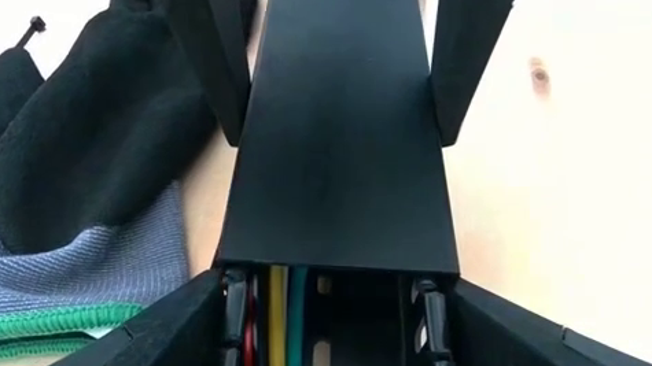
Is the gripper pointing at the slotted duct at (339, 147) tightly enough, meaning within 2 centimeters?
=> no
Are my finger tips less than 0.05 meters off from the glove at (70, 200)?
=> no
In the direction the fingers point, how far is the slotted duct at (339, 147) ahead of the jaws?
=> around 12 millimeters
